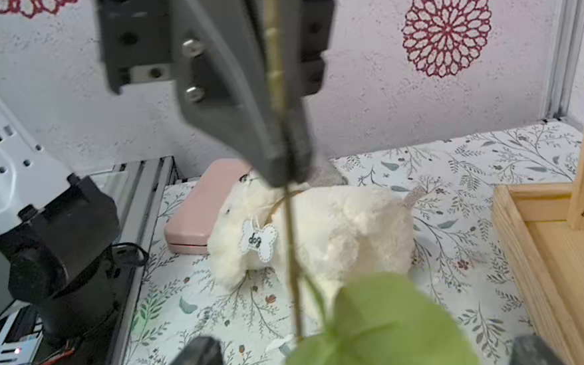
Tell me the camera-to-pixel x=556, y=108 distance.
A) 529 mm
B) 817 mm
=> B)
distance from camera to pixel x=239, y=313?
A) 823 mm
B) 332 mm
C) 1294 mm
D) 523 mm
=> D)
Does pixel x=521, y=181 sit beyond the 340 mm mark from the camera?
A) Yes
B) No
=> A)
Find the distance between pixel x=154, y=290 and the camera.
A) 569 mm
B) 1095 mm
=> A)
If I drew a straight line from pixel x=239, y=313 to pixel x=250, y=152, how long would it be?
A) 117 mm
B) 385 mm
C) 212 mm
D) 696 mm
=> B)
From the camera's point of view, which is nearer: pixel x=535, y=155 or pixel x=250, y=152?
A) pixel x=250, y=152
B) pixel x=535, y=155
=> A)
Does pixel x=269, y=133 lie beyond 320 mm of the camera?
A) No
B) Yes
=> A)
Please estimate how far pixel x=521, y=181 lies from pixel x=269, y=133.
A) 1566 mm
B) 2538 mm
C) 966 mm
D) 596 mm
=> D)
